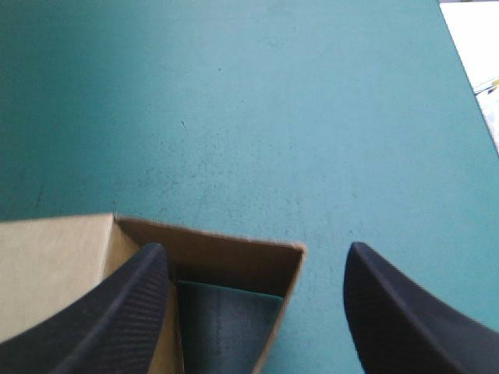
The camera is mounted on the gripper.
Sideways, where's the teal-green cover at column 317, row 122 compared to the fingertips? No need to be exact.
right by 3 in
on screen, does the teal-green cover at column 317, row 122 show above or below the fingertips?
above
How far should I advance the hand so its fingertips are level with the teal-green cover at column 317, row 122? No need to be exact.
13 in
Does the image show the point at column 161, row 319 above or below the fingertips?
below
